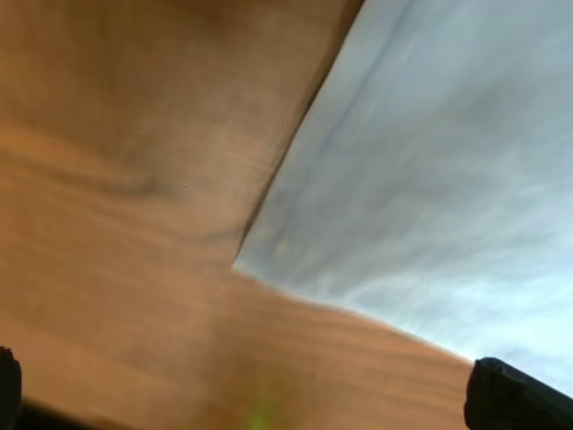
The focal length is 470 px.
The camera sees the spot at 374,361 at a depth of 194 mm.
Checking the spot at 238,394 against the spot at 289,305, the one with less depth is the spot at 289,305.
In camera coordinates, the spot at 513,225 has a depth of 146 mm.
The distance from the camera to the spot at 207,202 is 159 mm.
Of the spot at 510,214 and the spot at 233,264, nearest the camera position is the spot at 510,214.
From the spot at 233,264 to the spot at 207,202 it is 29 mm.
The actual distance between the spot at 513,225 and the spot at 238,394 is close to 147 mm.
